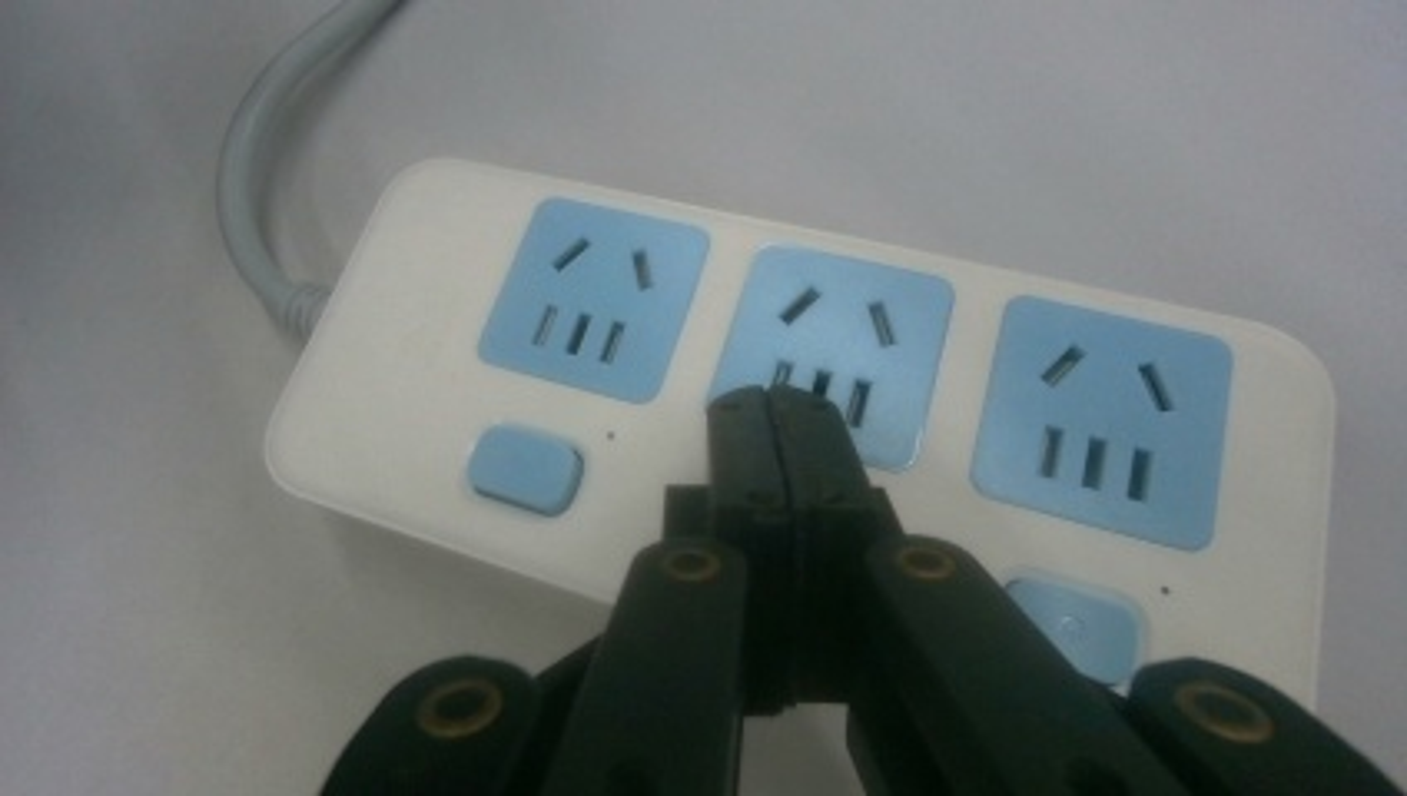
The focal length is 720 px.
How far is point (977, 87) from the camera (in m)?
0.16
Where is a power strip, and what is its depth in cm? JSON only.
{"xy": [1093, 426], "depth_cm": 10.7}
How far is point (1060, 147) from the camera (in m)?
0.15
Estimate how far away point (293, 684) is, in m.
0.14
